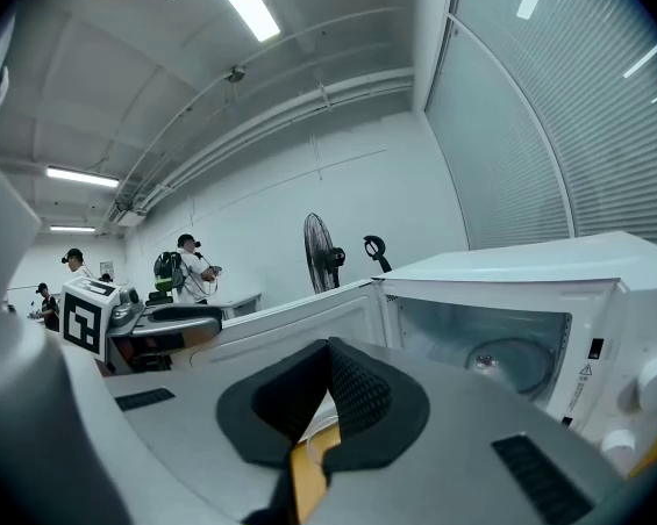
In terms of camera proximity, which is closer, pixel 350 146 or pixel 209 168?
pixel 350 146

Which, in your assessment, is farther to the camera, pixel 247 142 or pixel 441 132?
pixel 247 142

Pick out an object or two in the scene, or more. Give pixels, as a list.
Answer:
- warning-triangle label [586,371]

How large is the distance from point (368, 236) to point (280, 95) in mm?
2181

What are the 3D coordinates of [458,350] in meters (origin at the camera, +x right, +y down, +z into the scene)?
(0.294, 0.204, 0.325)

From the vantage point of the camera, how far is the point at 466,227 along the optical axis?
132.0cm

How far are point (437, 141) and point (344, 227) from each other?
1.34 metres

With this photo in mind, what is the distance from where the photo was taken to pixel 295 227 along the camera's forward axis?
6.848 feet

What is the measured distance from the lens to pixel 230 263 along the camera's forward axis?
239.6 centimetres

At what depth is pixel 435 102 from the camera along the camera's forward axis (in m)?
1.07

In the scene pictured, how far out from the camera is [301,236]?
81.72 inches

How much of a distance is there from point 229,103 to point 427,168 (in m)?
2.57

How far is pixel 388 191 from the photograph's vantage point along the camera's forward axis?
5.669 feet

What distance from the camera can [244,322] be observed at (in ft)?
0.70

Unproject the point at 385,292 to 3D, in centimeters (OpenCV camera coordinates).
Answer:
(10.8, 5.7, 32.3)

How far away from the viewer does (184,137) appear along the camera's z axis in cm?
186.8

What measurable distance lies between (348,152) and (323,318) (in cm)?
211.3

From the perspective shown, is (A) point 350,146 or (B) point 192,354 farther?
(A) point 350,146
